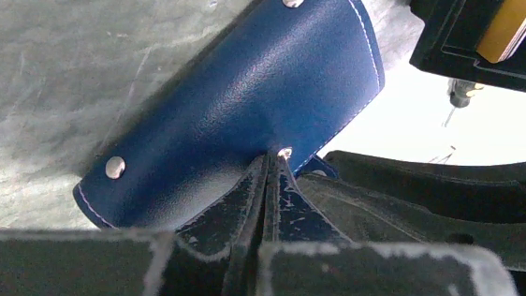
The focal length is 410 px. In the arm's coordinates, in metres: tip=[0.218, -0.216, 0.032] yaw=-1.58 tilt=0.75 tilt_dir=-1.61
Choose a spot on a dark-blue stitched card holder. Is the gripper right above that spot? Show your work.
Dark-blue stitched card holder: pixel (244, 103)
Going straight down, the gripper lands at: (221, 116)
Offset right in the picture: about -0.002 m
Offset up in the picture: about 0.029 m
Picture right, in the arm's axes = (cos(yaw), sin(yaw)) = (cos(-1.58), sin(-1.58)) = (-0.009, -1.000)
Picture up, in the arm's axes = (-sin(yaw), cos(yaw)) = (1.000, -0.009)
Move = offset right * picture right + offset up * picture up = -0.002 * (-0.009, -1.000) + 0.029 * (1.000, -0.009) = (0.029, 0.002) m
Goal = tip + move = (0.218, -0.216) + (0.029, 0.002) = (0.247, -0.214) m
Distance to move = sqrt(0.029^2 + 0.002^2) = 0.029 m
Lined up (within 0.02 m)? 0.029 >= 0.02, so no
